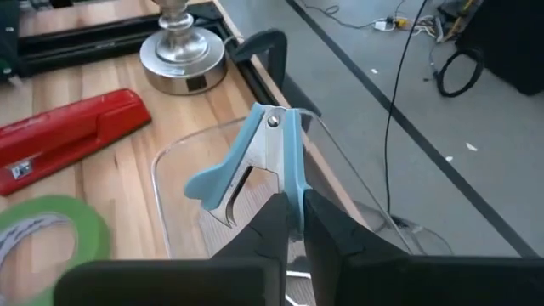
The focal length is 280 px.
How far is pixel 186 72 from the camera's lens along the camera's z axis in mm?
386

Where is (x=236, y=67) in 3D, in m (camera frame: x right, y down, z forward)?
(-0.054, -0.141, 0.447)

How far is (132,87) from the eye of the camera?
1.349 ft

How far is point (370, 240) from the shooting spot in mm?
66

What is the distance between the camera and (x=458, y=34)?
200.3 cm

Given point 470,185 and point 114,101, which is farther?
point 470,185

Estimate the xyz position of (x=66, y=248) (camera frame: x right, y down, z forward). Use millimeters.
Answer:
(-206, 96, 276)

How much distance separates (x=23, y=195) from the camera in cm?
30.6

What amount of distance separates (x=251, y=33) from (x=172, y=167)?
6.081 feet

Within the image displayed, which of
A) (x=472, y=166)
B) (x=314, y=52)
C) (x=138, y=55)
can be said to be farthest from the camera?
(x=314, y=52)

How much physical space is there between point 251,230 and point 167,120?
34.3cm

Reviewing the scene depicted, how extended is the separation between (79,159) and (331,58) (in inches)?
70.20

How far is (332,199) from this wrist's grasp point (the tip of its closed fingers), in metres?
0.211

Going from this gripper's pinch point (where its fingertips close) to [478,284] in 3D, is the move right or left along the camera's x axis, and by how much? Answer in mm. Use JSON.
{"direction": "right", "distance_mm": 17}

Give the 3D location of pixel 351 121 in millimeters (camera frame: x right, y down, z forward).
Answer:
(460, -187, 1547)

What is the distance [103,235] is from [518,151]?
194.5 centimetres

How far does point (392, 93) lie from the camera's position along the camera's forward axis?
1.693m

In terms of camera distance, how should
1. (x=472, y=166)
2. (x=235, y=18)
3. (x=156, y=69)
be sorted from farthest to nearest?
1. (x=235, y=18)
2. (x=472, y=166)
3. (x=156, y=69)

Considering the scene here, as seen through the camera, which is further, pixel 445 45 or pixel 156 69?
pixel 445 45

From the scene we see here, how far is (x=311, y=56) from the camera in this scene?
1.860 metres

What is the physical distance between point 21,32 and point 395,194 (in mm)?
1380

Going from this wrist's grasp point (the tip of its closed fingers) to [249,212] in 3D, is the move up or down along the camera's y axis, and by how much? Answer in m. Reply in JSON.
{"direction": "down", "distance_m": 0.047}

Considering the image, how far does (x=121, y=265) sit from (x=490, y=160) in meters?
1.842

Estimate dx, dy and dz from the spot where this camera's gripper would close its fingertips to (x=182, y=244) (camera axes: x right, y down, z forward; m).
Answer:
(-0.102, 0.075, 0.177)

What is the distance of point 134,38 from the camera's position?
452 millimetres

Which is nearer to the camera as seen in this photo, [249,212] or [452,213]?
[249,212]

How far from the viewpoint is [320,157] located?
334 mm
